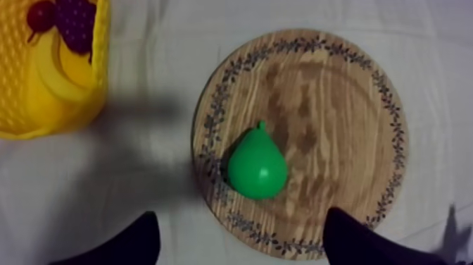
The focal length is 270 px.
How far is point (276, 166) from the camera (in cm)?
32.5
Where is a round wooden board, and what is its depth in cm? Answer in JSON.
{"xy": [331, 106], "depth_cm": 38.6}
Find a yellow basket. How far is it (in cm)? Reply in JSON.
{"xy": [21, 106], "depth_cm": 30.7}
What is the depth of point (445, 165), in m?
0.406
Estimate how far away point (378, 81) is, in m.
0.389
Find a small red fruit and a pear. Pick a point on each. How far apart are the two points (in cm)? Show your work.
Small red fruit: at (41, 15), depth ~ 29.0 cm
Pear: at (258, 167), depth ~ 32.0 cm
Gap across the image ~ 37.3 cm
Depth gap = 32.0 - 29.0 = 3.0 cm
Straight-line distance = sqrt(gap across the image**2 + depth gap**2) = sqrt(37.3**2 + 3.0**2) = 37.4 cm
